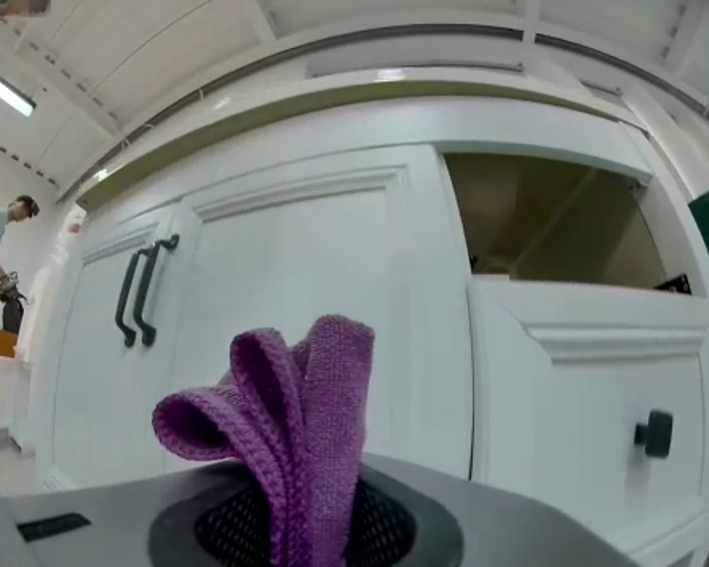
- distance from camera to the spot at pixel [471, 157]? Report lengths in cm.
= 24.4
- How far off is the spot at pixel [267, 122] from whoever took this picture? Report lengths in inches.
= 11.0
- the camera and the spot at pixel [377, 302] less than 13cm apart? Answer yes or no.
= No.
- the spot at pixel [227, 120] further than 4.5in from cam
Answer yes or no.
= Yes.
